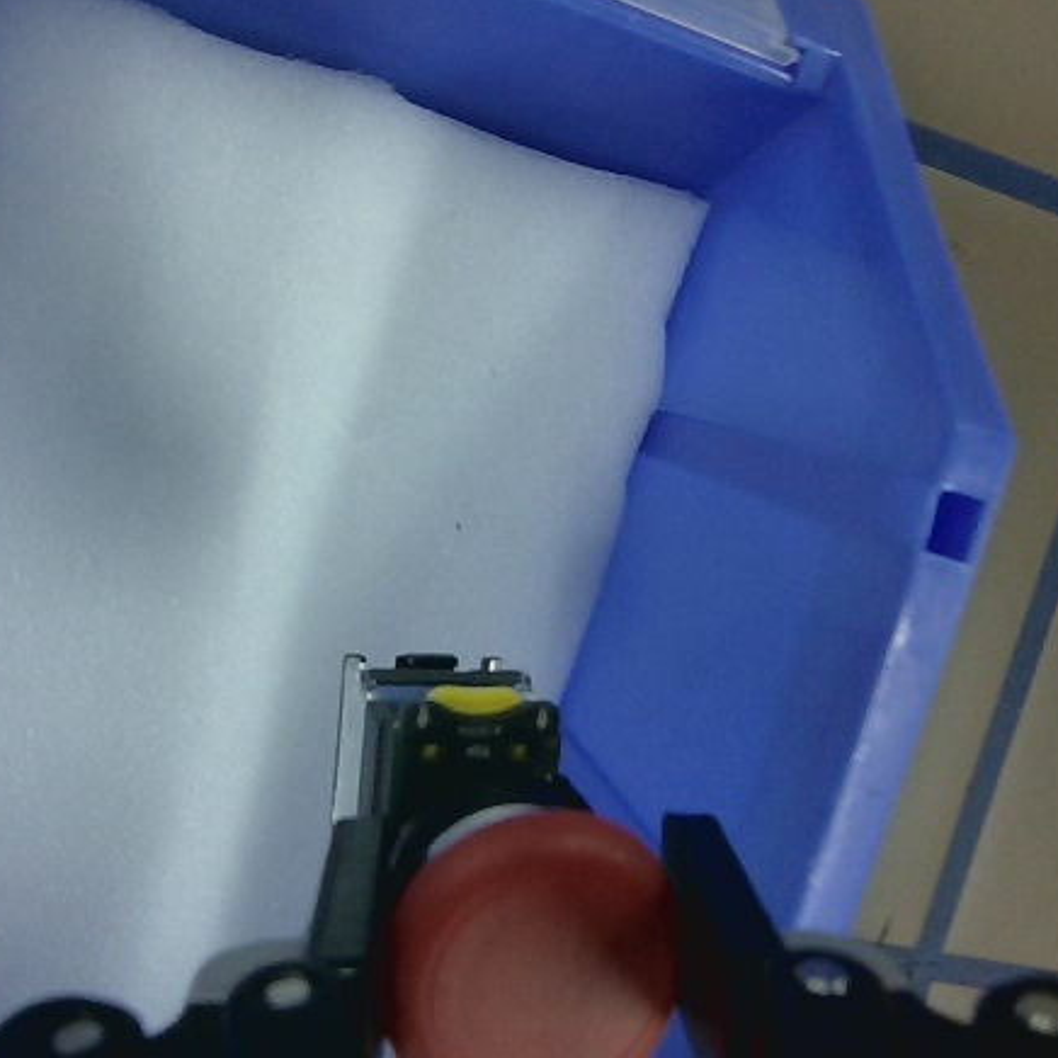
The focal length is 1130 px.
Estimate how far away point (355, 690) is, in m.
0.188
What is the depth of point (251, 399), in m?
0.260
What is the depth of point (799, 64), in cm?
23.7
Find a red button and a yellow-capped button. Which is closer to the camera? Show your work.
Red button: pixel (535, 935), depth ≈ 13.6 cm
Yellow-capped button: pixel (464, 700), depth ≈ 17.3 cm
Depths: 13.6 < 17.3
Closer to the camera: red button
